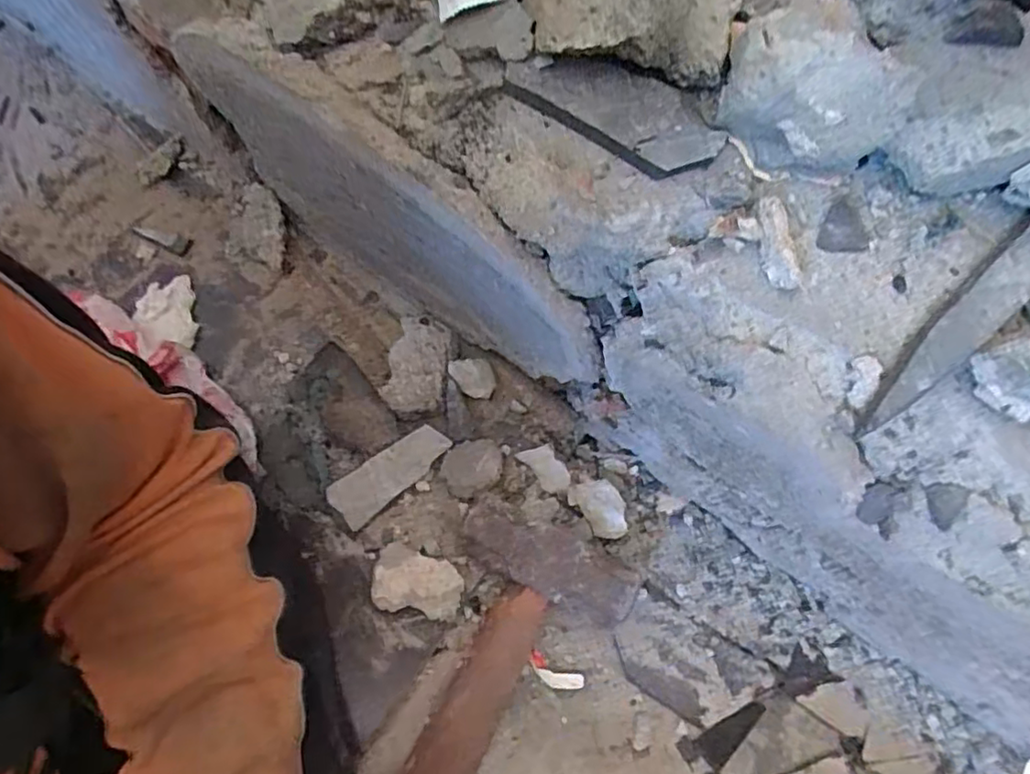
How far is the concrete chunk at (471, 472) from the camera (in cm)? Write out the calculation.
Edges: (440, 468), (503, 468)
Actual size ≈ 3.7 cm
Apparent size = 503 - 440 = 63 px
Focal length ≈ 630 px
Depth = focal length · actual size / apparent size = 630 · 3.7 / 63 = 37.0 cm
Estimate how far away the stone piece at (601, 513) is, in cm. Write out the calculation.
Edges: (580, 483), (623, 536)
Actual size ≈ 4.0 cm
Apparent size = √((623 - 580)² + (536 - 483)²) = 68 px
Depth = focal length · actual size / apparent size = 630 · 4.0 / 68 = 37.1 cm
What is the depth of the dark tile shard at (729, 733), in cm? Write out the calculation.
Edges: (759, 702), (710, 767)
Actual size ≈ 4.5 cm
Apparent size = √((759 - 710)² + (767 - 702)²) = 81 px
Depth = focal length · actual size / apparent size = 630 · 4.5 / 81 = 35.0 cm
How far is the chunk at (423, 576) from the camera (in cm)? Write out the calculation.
Edges: (372, 571), (464, 591)
Actual size ≈ 5.3 cm
Apparent size = √((464 - 372)² + (591 - 571)²) = 94 px
Depth = focal length · actual size / apparent size = 630 · 5.3 / 94 = 35.5 cm
